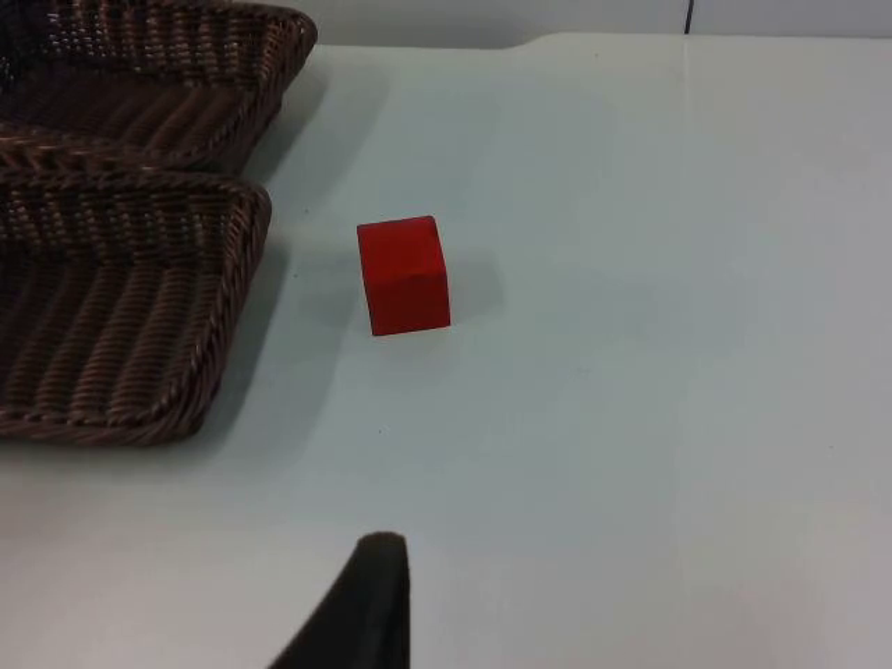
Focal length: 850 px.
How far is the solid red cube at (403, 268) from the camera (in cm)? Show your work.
Physical size ≈ 6.6 cm
Edges: (397, 220), (412, 331)
Size in the image = √((412 − 397)² + (331 − 220)²) = 112 px
Depth = focal length × physical size ÷ size in the image = 850 × 6.6 ÷ 112 = 50.1 cm
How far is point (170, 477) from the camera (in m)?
0.460
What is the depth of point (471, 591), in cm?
40.7
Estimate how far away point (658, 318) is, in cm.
51.3
